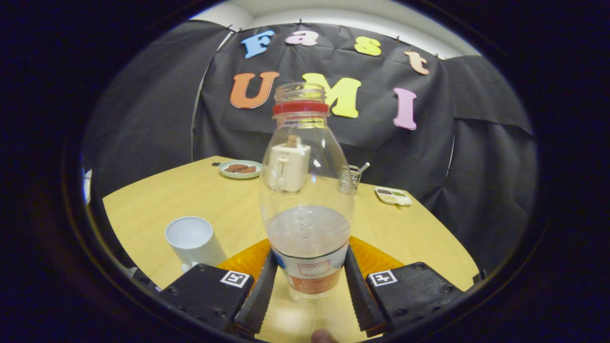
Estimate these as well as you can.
**Along the viewing direction, how far away is the bottle located at (307, 199)? Answer in millimeters. A rough figure will do. Leave out the unit.**
86

**Need depth of the surface at (239, 205) from the camera. Answer in millimeters. A rough figure will do. Leave out the unit.**
384

**Range to the surface at (422, 246)? Answer in millimeters. A rough figure will do. Leave out the unit.**
280

